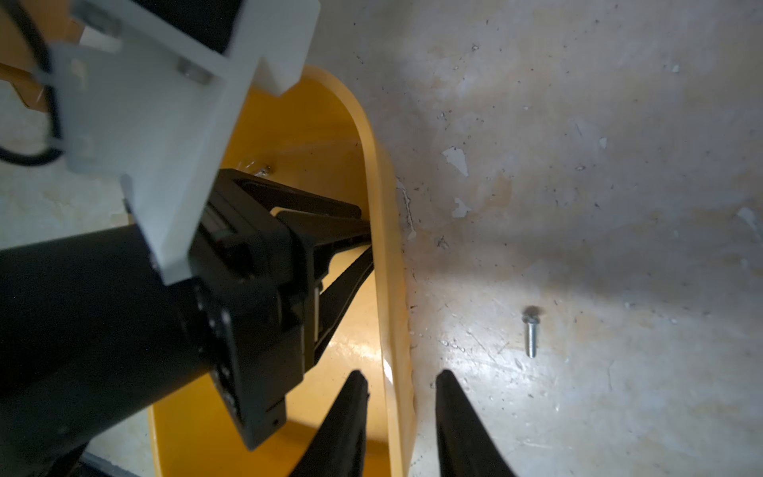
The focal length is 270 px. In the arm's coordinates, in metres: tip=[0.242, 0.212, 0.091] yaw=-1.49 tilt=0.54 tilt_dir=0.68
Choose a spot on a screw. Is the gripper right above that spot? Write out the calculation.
Screw: at (531, 320)
Going straight down, the gripper lands at: (427, 316)
Gap right in the picture ≈ 0.059 m
Gap up in the picture ≈ 0.005 m
Picture right, in the arm's axes = (cos(yaw), sin(yaw)) = (cos(-1.49), sin(-1.49)) = (0.081, -0.997)
Picture up, in the arm's axes = (-sin(yaw), cos(yaw)) = (0.997, 0.081)
Move = gap right × picture right + gap up × picture up = 0.059 × (0.081, -0.997) + 0.005 × (0.997, 0.081) = (0.010, -0.058) m
Goal = tip + move = (0.242, 0.212) + (0.010, -0.058) = (0.252, 0.154) m
Distance to move = √(0.010² + (-0.058)²) = 0.059 m
Lined up (within 0.02 m)? 0.059 ≥ 0.02, so no
